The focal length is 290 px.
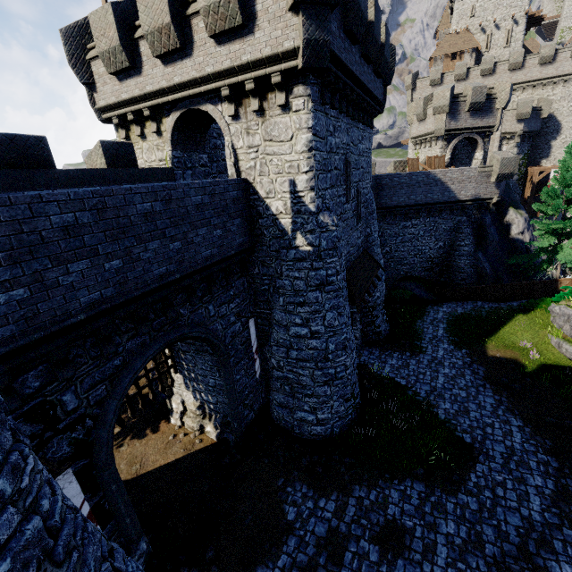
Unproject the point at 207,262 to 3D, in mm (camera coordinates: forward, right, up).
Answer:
(9367, -2561, 776)

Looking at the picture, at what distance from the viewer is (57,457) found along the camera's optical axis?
6.41 meters

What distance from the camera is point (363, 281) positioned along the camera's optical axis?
1470cm

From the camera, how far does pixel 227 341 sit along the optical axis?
11.6 metres

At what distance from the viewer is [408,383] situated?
50.5 feet

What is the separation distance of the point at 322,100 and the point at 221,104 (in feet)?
12.1

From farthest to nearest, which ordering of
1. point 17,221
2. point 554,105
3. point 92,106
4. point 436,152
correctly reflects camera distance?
1. point 554,105
2. point 436,152
3. point 92,106
4. point 17,221

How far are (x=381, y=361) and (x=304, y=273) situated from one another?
9562 mm

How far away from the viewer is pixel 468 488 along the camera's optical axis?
10.2m

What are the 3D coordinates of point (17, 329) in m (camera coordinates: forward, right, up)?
(5.18, -4.86, -0.79)

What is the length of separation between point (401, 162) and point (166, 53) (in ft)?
75.3

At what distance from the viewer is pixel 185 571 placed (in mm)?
8695

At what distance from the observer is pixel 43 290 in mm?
5477

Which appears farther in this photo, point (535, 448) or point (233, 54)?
point (535, 448)

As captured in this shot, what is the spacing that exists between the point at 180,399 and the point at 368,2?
18605mm

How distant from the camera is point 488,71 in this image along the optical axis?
123 ft

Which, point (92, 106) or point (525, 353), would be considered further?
point (525, 353)

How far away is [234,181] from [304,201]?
2610 millimetres

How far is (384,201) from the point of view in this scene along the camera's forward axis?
23844mm

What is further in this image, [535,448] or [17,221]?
[535,448]

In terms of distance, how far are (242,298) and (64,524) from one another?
8.90m

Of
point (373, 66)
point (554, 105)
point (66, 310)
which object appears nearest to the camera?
point (66, 310)

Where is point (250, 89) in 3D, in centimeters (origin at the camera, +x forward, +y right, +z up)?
(944, -116, 647)
